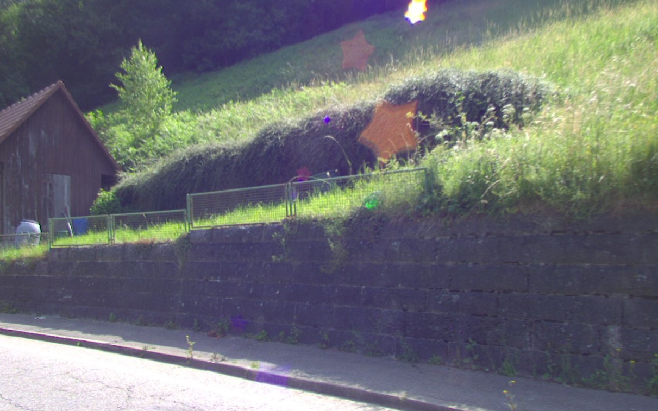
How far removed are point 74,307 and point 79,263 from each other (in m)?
0.91

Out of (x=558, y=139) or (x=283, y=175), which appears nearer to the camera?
(x=558, y=139)

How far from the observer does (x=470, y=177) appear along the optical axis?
6.85 metres

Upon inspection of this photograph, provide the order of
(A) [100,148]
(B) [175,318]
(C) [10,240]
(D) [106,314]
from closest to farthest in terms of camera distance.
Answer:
1. (B) [175,318]
2. (D) [106,314]
3. (C) [10,240]
4. (A) [100,148]

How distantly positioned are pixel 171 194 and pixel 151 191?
0.84 metres

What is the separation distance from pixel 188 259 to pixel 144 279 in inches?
45.1

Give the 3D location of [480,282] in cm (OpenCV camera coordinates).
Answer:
(169, 85, 632)

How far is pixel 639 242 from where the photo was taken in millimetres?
5621

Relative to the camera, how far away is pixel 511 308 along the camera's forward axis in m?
6.14

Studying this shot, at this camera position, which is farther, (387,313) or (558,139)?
(387,313)

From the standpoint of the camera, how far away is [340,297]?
744 centimetres

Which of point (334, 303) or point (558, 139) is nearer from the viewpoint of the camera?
point (558, 139)

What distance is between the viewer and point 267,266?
327 inches

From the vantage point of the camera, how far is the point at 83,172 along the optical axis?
16695 millimetres

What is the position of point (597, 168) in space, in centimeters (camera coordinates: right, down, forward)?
(288, -38, 629)

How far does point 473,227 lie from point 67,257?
8.42 meters

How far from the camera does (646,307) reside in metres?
5.43

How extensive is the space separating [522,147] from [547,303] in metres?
2.21

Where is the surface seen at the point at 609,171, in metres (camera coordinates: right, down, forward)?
(2.86, -0.32, 5.99)

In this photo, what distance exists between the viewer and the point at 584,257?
5.87 metres

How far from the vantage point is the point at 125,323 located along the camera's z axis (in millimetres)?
9499

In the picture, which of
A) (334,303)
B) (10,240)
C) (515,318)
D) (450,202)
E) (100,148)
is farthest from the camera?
(100,148)

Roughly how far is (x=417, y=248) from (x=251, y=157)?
23.4ft
